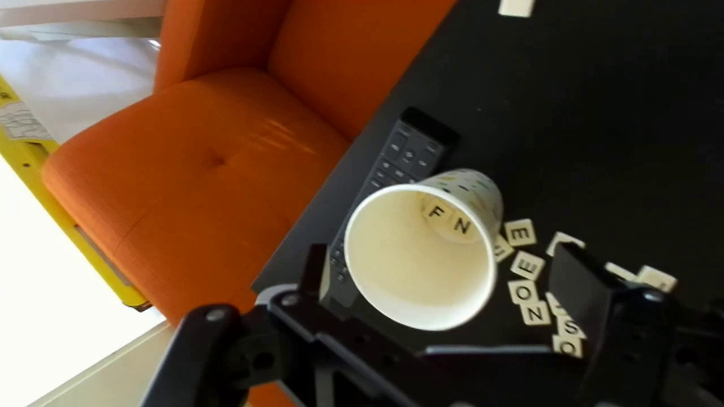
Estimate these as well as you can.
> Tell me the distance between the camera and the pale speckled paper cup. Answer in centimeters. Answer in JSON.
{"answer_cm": 29.0}
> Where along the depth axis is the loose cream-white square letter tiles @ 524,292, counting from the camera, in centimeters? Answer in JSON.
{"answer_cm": 32.6}
